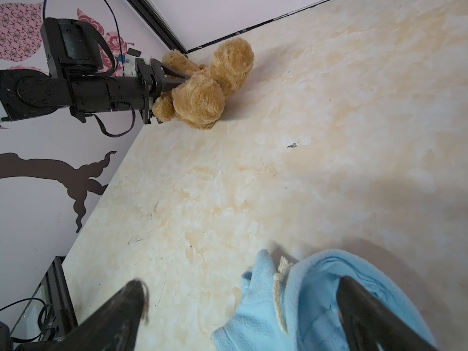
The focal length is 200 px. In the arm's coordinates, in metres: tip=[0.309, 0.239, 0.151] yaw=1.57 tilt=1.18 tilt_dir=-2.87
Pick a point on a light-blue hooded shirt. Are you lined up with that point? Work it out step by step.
Light-blue hooded shirt: pixel (309, 314)
Spot straight below the gripper: (317, 308)
Gap right in the image ≈ -0.007 m
Gap up in the image ≈ -0.005 m
Image right, in the arm's axes = (cos(yaw), sin(yaw)) = (cos(1.57), sin(1.57)) = (0.001, 1.000)
Image up, in the arm's axes = (-sin(yaw), cos(yaw)) = (-1.000, 0.001)
Move = gap right × image right + gap up × image up = -0.007 × (0.001, 1.000) + (-0.005) × (-1.000, 0.001) = (0.005, -0.007) m
Target = tip + move = (0.309, 0.239) + (0.005, -0.007) = (0.314, 0.232) m
Length of the move = √(0.005² + (-0.007)²) = 0.009 m
Lined up (within 0.02 m)? 0.009 < 0.02, so yes
